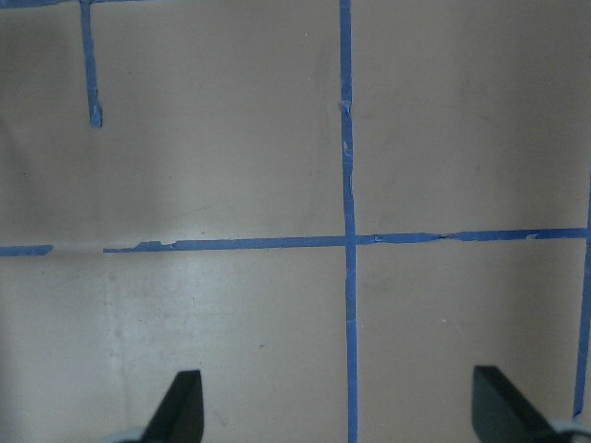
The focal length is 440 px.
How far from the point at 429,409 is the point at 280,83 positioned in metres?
0.370

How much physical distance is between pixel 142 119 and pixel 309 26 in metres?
0.183

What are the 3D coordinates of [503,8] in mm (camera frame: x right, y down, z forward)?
(191, -197, 399)

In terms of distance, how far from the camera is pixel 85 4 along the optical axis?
414 mm

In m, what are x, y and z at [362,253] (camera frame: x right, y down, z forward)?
(0.068, 0.032, 0.443)

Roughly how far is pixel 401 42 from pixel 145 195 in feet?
0.942

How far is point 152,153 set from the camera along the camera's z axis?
1.429 ft

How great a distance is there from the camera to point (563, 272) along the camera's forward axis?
43.8cm

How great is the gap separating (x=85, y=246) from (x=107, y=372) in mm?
139

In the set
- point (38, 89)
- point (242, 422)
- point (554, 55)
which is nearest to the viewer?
point (554, 55)

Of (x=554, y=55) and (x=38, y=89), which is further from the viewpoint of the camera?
(x=38, y=89)

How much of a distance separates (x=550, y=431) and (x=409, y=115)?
348 millimetres

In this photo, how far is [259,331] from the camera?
1.518ft

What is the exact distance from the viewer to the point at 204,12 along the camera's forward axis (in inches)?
16.18

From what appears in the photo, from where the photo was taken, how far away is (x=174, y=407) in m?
0.123

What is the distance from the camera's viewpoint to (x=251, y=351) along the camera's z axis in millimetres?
467

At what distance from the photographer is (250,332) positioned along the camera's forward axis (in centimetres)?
46.3

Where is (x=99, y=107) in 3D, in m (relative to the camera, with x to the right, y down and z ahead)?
(-0.189, -0.110, 0.430)

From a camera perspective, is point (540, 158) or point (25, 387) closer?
point (540, 158)

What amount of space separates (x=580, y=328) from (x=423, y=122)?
0.268m

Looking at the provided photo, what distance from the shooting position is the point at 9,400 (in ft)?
1.602

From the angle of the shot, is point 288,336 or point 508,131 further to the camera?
point 288,336

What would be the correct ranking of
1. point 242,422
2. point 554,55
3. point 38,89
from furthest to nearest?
point 242,422
point 38,89
point 554,55
